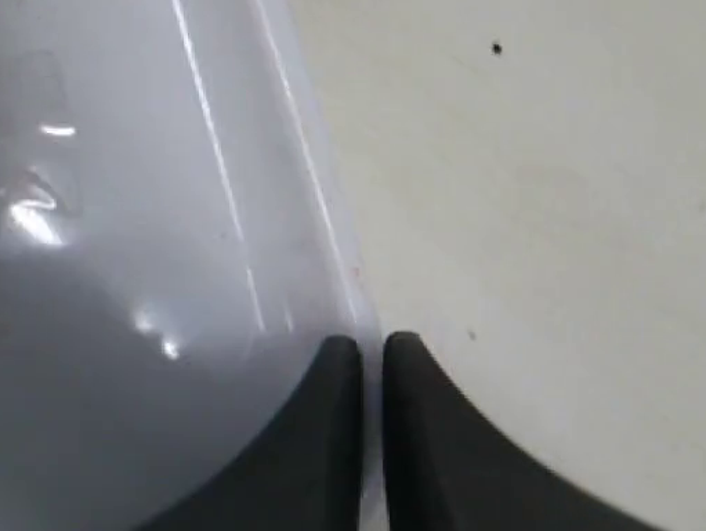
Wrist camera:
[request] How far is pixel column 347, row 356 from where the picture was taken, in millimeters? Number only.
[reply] 108
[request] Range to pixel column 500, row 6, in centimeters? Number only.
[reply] 14.9
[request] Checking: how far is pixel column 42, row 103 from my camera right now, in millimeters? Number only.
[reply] 119
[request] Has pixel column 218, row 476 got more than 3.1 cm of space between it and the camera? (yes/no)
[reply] yes
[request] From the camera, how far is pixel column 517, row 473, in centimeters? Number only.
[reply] 7.3
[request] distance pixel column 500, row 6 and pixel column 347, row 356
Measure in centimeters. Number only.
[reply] 8.9
